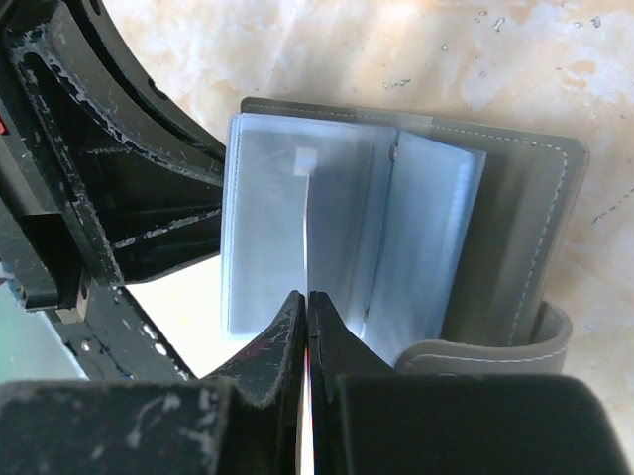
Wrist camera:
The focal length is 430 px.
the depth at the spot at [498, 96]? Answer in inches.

Depth: 5.8 inches.

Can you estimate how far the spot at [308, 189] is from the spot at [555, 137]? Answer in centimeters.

Looks like 8.8 centimeters.

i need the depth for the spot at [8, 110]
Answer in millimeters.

102 millimeters, roughly.

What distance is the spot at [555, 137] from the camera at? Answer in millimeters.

Maybe 134 millimeters.

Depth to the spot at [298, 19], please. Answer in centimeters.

Depth: 18.7 centimeters.

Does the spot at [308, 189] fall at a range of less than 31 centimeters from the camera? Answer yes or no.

yes

